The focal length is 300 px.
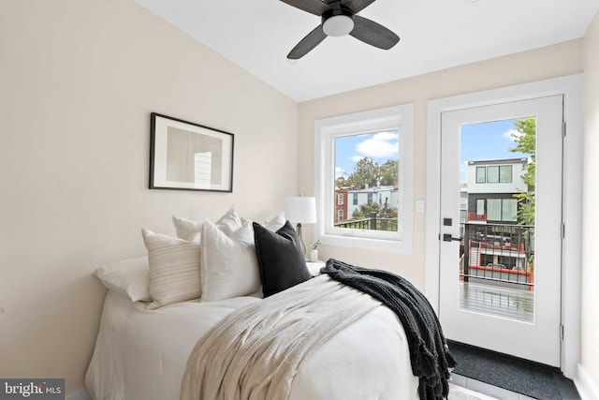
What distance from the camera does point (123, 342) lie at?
5.01ft

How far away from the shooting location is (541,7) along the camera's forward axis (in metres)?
1.92

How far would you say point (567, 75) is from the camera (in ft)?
7.25

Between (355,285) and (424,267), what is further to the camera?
(424,267)

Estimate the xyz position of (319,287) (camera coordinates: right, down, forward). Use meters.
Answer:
(0.12, 0.50, 1.74)

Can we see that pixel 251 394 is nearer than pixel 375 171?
Yes

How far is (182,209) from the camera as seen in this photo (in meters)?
2.41

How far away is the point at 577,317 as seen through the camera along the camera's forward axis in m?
2.14

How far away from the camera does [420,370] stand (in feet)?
4.57

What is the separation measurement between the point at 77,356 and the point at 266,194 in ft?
6.47

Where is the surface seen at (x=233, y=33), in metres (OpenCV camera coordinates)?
(-0.52, -1.32, 2.39)

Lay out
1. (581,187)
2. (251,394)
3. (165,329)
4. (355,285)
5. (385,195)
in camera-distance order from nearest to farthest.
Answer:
1. (251,394)
2. (165,329)
3. (355,285)
4. (581,187)
5. (385,195)

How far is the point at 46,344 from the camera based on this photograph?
1716mm

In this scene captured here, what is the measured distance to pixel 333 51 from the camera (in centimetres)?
258

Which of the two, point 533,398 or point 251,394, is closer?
point 251,394

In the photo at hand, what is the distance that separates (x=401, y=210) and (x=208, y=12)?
7.68 ft

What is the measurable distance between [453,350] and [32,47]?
11.8 feet

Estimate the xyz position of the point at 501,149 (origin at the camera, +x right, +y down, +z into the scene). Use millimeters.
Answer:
(1662, -416, 2488)

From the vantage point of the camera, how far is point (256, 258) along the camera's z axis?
6.19 feet

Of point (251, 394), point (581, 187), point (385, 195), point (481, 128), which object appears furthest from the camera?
point (385, 195)

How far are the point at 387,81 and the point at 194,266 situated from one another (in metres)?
2.48

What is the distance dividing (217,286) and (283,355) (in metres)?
0.72

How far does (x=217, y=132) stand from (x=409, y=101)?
1816 millimetres
